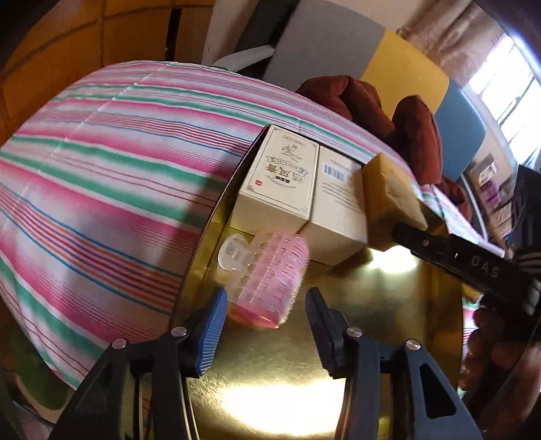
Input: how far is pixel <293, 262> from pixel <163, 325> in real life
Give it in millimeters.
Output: 103 millimetres
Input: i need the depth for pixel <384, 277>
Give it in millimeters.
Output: 199 millimetres
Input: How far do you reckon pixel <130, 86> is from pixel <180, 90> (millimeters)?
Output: 110 millimetres
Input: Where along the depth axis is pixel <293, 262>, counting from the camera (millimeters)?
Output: 139 millimetres
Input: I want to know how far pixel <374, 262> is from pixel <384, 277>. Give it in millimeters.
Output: 21 millimetres
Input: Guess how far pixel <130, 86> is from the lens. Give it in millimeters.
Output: 243 millimetres
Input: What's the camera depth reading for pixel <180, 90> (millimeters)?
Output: 262 millimetres
